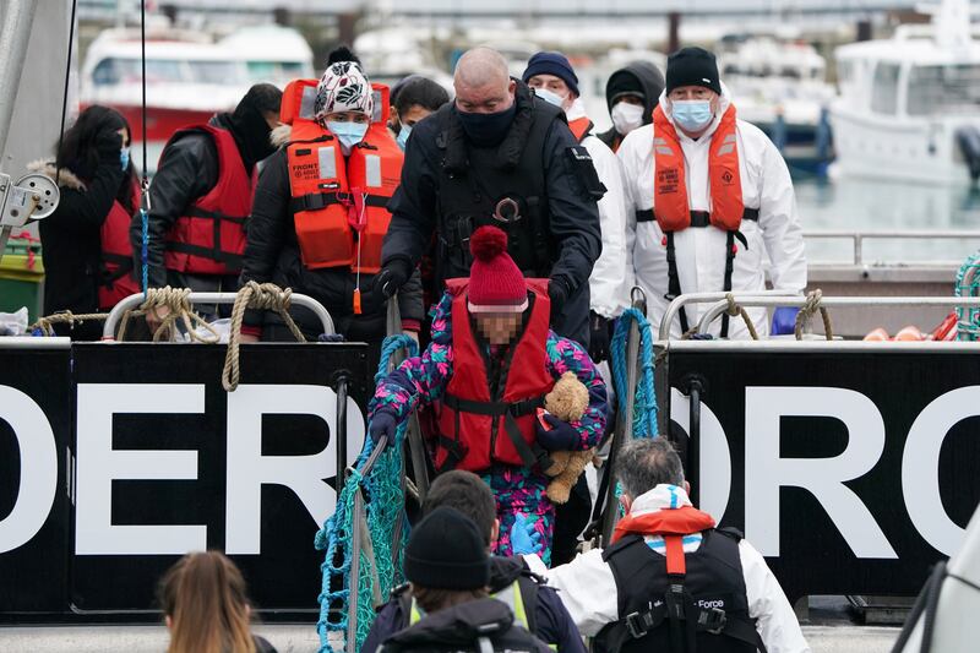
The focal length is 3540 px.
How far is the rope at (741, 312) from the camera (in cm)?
1392.2
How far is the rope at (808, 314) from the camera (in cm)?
1401.6
